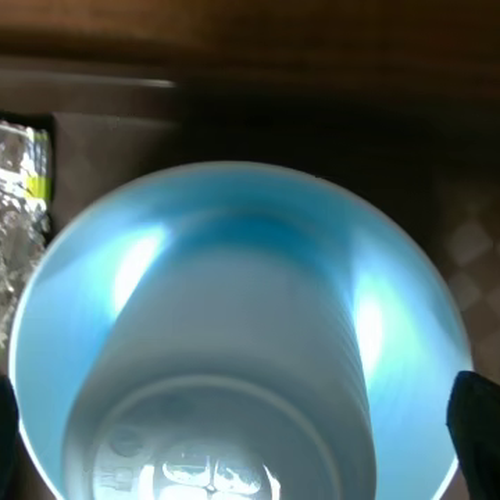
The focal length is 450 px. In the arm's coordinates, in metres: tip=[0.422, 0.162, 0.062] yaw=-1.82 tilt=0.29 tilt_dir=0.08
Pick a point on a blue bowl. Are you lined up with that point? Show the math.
Blue bowl: pixel (104, 252)
Where the gripper would land: (221, 413)
Error right in the picture ≈ -0.032 m
Error up in the picture ≈ 0.030 m
Picture right, in the arm's axes = (cos(yaw), sin(yaw)) = (cos(-1.82), sin(-1.82)) = (-0.247, -0.969)
Picture up, in the arm's axes = (-sin(yaw), cos(yaw)) = (0.969, -0.247)
Move = error right * picture right + error up * picture up = -0.032 * (-0.247, -0.969) + 0.030 * (0.969, -0.247) = (0.037, 0.024) m
New position = tip + move = (0.422, 0.162) + (0.037, 0.024) = (0.459, 0.186) m
Length of the move = sqrt(0.037^2 + 0.024^2) = 0.044 m
Lined up (within 0.02 m)? 0.044 >= 0.02, so no
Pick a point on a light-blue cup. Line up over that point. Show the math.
Light-blue cup: pixel (221, 210)
Where the gripper would land: (221, 413)
Error right in the picture ≈ -0.002 m
Error up in the picture ≈ 0.042 m
Picture right, in the arm's axes = (cos(yaw), sin(yaw)) = (cos(-1.82), sin(-1.82)) = (-0.247, -0.969)
Picture up, in the arm's axes = (-sin(yaw), cos(yaw)) = (0.969, -0.247)
Move = error right * picture right + error up * picture up = -0.002 * (-0.247, -0.969) + 0.042 * (0.969, -0.247) = (0.041, -0.008) m
New position = tip + move = (0.422, 0.162) + (0.041, -0.008) = (0.463, 0.154) m
Length of the move = sqrt(0.041^2 + (-0.008)^2) = 0.042 m
Already lined up (within 0.02 m)? 0.042 >= 0.02, so no
